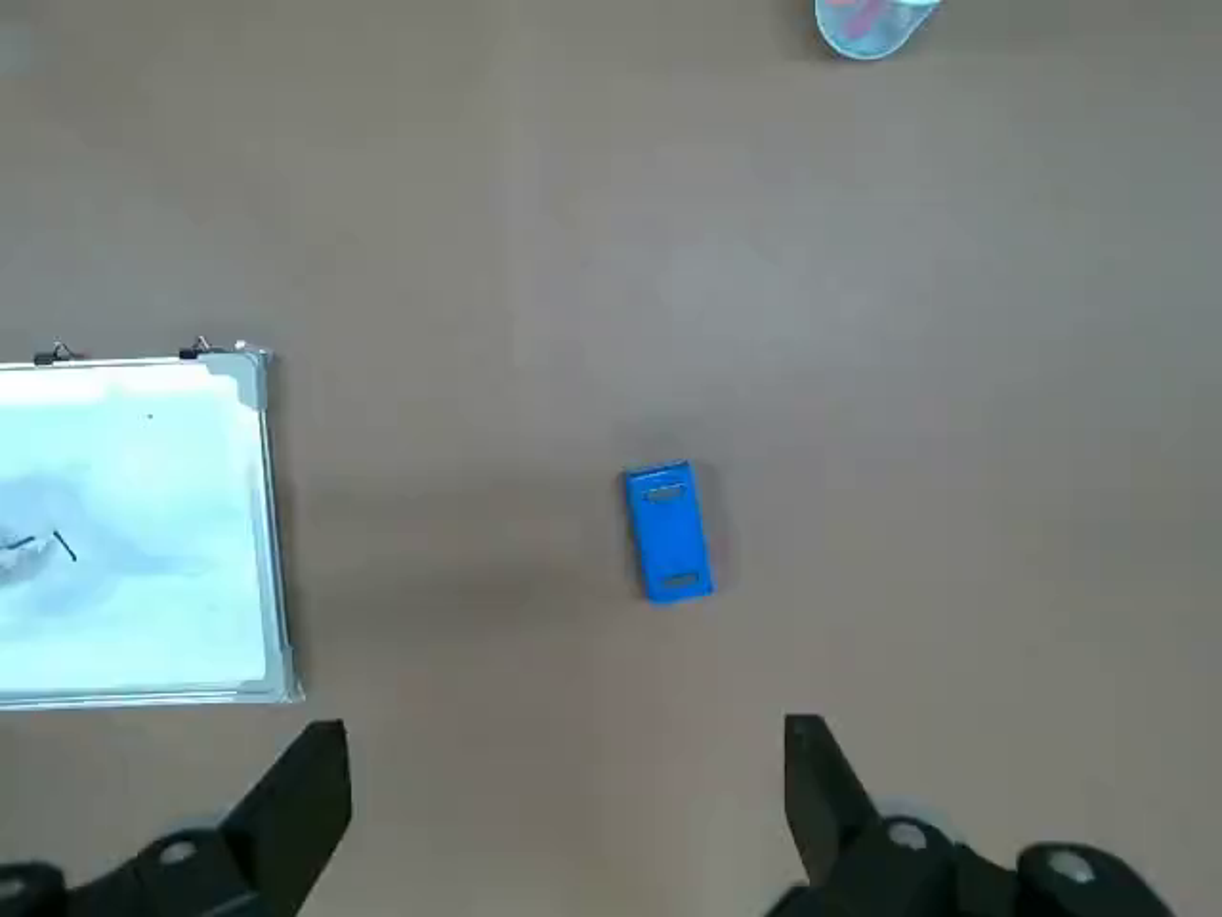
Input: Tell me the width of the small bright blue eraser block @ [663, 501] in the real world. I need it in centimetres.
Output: Approx. 5cm.
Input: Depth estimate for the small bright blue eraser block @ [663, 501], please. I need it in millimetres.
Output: Approx. 585mm.
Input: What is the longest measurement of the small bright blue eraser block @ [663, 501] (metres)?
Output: Approx. 0.11m.
